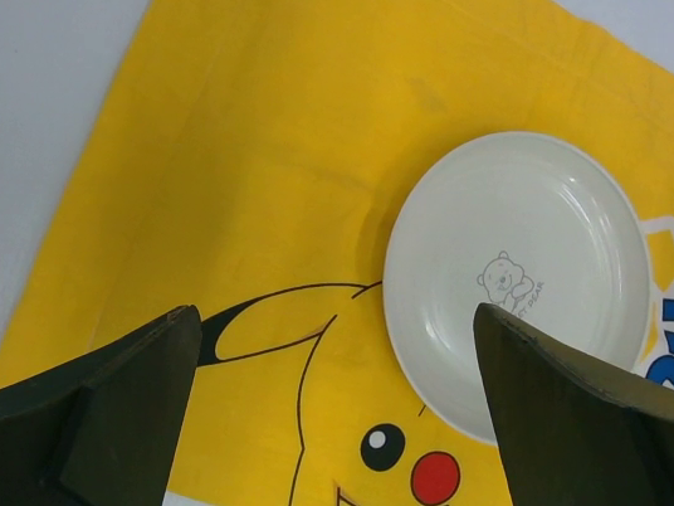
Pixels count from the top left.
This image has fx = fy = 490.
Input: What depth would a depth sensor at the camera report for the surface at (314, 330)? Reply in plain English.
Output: The range from the camera to the surface at (314, 330) is 295 mm.
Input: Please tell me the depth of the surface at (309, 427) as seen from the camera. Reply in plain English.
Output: From the viewpoint of this photo, the surface at (309, 427) is 292 mm away.
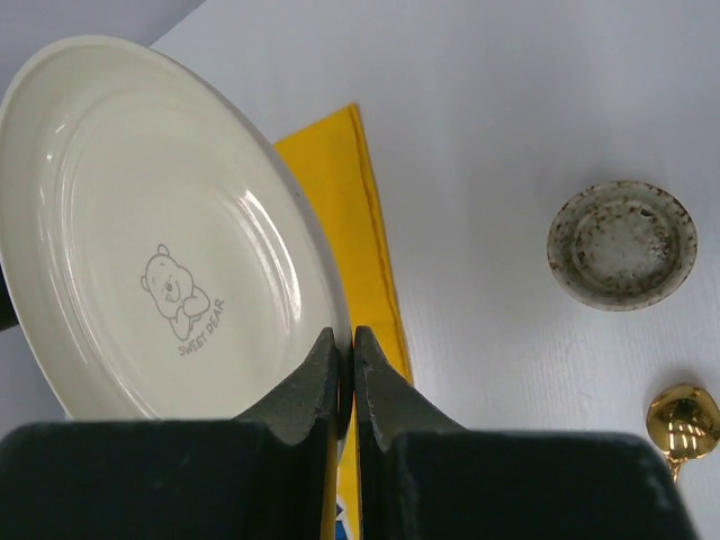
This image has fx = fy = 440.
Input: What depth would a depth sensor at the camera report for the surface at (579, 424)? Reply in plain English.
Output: The range from the camera to the surface at (579, 424) is 290 mm.
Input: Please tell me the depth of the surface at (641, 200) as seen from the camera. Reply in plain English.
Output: From the viewpoint of this photo, the surface at (641, 200) is 256 mm away.
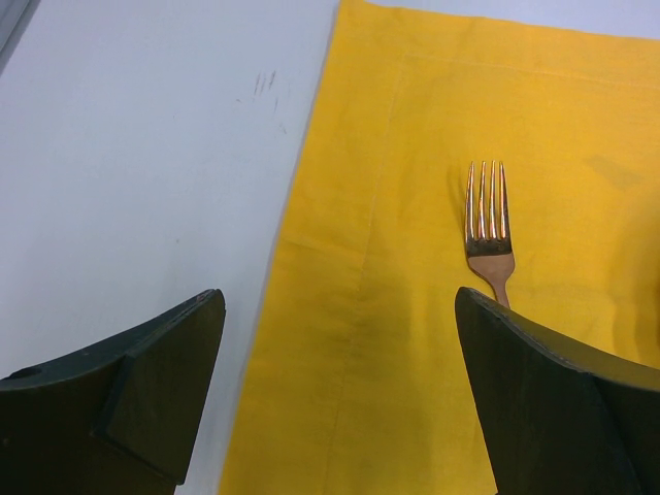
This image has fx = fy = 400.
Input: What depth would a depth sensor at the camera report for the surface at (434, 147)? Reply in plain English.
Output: The range from the camera to the surface at (434, 147) is 225 mm.
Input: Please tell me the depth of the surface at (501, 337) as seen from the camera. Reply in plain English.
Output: From the viewpoint of this photo, the surface at (501, 337) is 106 mm away.
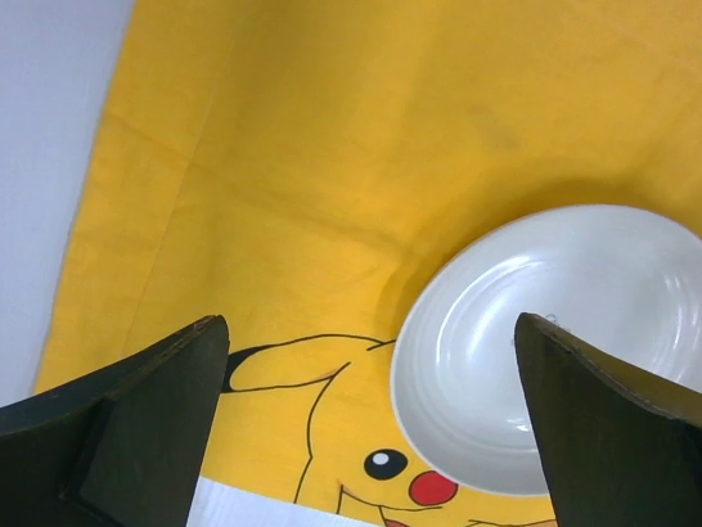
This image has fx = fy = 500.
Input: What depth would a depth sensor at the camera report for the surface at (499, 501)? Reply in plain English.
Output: The range from the camera to the surface at (499, 501) is 360 mm.
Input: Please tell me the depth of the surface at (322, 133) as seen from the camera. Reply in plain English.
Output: From the viewpoint of this photo, the surface at (322, 133) is 245 mm away.
